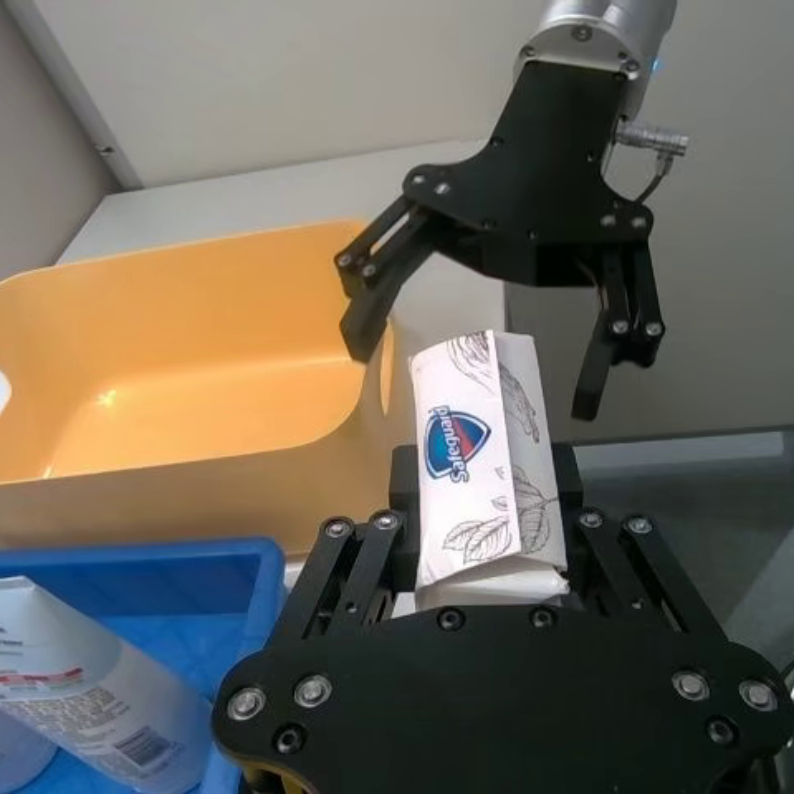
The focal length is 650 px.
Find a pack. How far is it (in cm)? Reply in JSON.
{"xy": [477, 455], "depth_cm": 15.0}
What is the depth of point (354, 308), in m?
0.22
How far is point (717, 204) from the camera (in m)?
0.87
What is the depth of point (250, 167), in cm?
82.3
